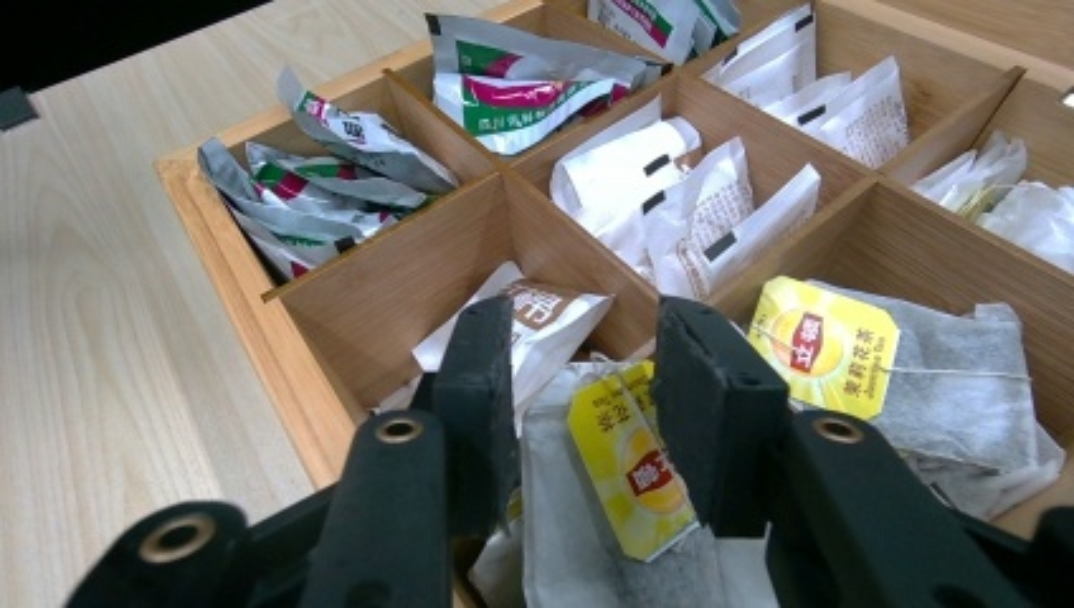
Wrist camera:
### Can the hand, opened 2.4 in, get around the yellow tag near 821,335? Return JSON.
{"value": true}

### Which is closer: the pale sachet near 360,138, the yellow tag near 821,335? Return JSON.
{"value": "yellow tag"}

